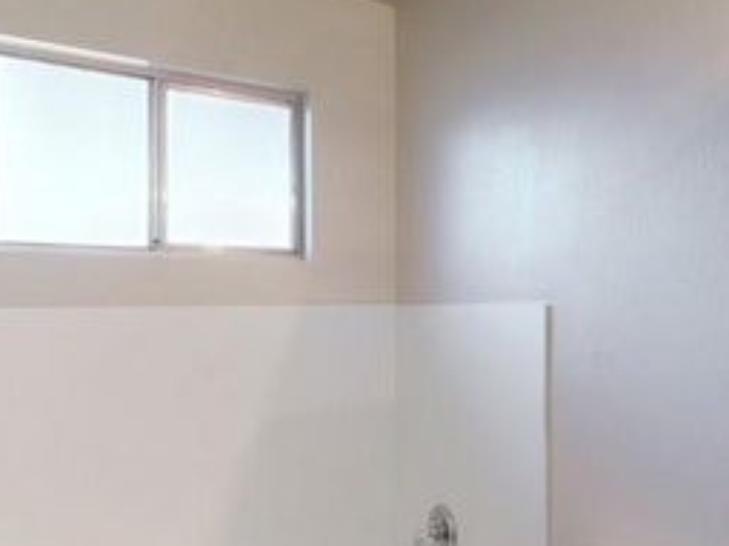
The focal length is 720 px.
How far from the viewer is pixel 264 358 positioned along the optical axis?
2.59 meters

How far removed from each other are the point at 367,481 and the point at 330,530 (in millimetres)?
212

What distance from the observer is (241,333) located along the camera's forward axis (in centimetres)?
256

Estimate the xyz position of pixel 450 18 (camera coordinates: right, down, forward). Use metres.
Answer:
(0.31, -0.84, 2.44)

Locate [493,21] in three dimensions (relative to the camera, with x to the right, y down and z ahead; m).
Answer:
(0.41, -0.76, 2.21)

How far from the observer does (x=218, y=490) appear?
2508mm

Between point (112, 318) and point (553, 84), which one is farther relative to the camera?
point (112, 318)

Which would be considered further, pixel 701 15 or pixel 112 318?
pixel 112 318

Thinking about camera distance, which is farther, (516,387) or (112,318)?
(112,318)

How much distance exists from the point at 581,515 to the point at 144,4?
2.01 m

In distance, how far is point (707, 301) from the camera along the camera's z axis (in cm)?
140

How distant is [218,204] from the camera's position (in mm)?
2689

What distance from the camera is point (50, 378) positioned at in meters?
2.36

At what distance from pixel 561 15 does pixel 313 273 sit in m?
1.25

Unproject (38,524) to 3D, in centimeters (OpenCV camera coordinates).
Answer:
(-90, 74, 232)

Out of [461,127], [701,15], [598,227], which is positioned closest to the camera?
[701,15]

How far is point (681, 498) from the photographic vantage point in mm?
1443

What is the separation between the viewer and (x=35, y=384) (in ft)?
7.68

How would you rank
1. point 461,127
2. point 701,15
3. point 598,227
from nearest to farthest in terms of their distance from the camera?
point 701,15, point 598,227, point 461,127

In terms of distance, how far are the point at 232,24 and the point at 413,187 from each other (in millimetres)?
777

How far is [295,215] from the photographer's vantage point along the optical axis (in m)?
2.75

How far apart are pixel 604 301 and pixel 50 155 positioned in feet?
5.79

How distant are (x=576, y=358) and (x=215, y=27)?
161 cm
